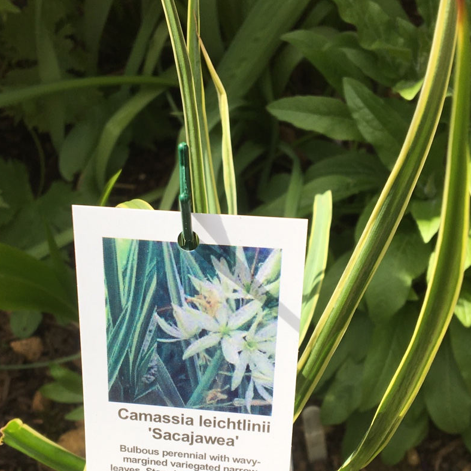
What's the printed photo on label located at (191, 325)'s width? Give it in centimeters. Answer in JSON.
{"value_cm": 6}
So how far away from us is the plant label tag located at (190, 361) in this picture? Give it in centimeters. Answer in JSON.
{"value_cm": 28}
How far is the printed photo on label located at (191, 325) away from the green wire hook located at (186, 201)? Give it in centimeters. Answer in JSON.
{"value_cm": 5}
